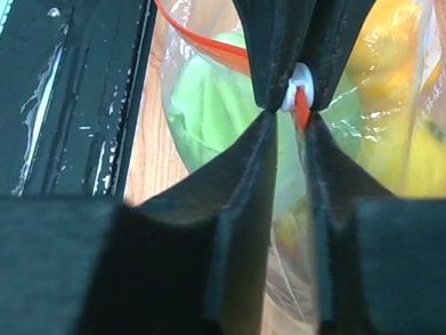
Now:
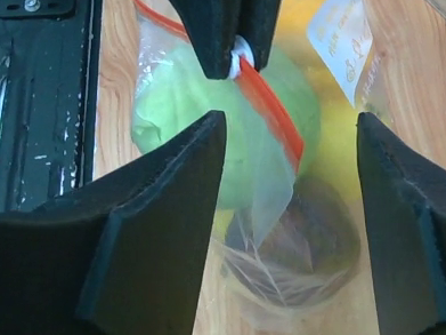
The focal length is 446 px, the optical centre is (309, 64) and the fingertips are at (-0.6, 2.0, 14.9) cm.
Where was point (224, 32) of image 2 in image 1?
[283, 53]
